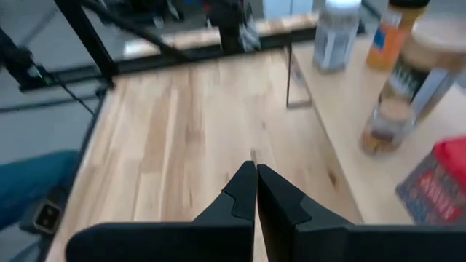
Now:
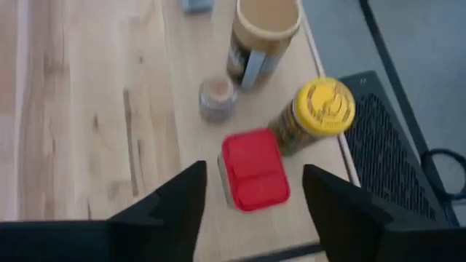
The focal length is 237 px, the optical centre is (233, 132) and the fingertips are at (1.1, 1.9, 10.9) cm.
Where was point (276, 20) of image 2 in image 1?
[461, 34]
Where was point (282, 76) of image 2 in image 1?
[443, 115]
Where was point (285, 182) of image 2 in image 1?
out of view
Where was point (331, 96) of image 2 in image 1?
out of view
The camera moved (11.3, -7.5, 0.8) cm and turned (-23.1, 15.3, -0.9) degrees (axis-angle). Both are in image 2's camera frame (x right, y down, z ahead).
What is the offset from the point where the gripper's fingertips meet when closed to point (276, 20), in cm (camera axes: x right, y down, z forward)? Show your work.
In image 1: (461, 34)
Lens distortion: small
Without the rotation = (461, 34) rotated by (23.1, -15.3, 0.9) degrees = (404, -64)
Parallax in x = 404 - 276 = 128 px
Pixels from centre = 404 - 233 = 171 px
Depth = (focal length · move right - pixels from centre · move ahead) / parallax = (237 · 11.3 - 171 · 0.8) / 128 = (2678.1 - 136.8) / 128 = 2541.3 / 128 = 19.9 cm
Right of the camera = (x - centre x) · depth / focal length = (276 - 233) · 19.9 / 237 = 3.6 cm
Down from the camera = (y - centre y) · depth / focal length = (20 - 132) · 19.9 / 237 = -9.4 cm
Offset = (right, down, depth) - fingertips = (3.6, -9.4, 19.9) - (1.1, 1.9, 10.9) = (2.5, -11.3, 9.0) cm
Between the fingers? no
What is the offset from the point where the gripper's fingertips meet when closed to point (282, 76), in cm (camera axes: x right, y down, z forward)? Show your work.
In image 1: (443, 115)
Lens distortion: small
Without the rotation = (443, 115) rotated by (23.1, -15.3, 0.9) degrees = (365, 25)
Parallax in x = 365 - 282 = 83 px
Pixels from centre = 365 - 233 = 132 px
Depth = (focal length · move right - pixels from centre · move ahead) / parallax = (237 · 11.3 - 132 · 0.8) / 83 = (2678.1 - 105.6) / 83 = 2572.5 / 83 = 31.0 cm
Right of the camera = (x - centre x) · depth / focal length = (282 - 233) · 31.0 / 237 = 6.4 cm
Down from the camera = (y - centre y) · depth / focal length = (76 - 132) · 31.0 / 237 = -7.3 cm
Offset = (right, down, depth) - fingertips = (6.4, -7.3, 31.0) - (1.1, 1.9, 10.9) = (5.3, -9.2, 20.1) cm
Between the fingers? no
